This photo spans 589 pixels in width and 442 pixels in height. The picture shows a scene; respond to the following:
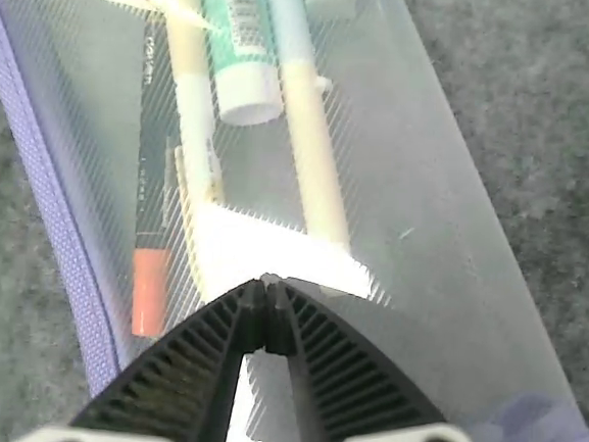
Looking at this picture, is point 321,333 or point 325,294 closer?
point 321,333

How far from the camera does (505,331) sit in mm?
138

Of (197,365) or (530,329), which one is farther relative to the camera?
(530,329)

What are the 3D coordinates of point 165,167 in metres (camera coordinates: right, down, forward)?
(-0.042, -0.017, 0.151)

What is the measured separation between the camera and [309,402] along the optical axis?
0.289 feet

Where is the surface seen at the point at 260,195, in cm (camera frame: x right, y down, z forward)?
(-1.1, -0.8, 15.1)

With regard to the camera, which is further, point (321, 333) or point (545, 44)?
point (545, 44)

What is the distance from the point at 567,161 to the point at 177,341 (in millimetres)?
130

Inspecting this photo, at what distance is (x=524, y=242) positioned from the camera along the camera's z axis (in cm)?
14.3

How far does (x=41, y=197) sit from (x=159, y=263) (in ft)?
0.147

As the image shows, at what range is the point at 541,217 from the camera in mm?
144

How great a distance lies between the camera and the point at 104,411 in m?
0.083

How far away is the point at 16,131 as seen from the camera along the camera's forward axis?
156 millimetres

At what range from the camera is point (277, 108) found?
0.509 feet

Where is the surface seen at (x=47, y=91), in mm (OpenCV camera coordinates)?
(-83, -43, 156)

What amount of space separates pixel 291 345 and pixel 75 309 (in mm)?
77

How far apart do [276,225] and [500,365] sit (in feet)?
0.263

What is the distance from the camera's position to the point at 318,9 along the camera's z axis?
6.32 inches

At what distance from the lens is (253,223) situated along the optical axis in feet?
0.489

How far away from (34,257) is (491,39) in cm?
16.8

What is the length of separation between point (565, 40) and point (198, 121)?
12.6 centimetres
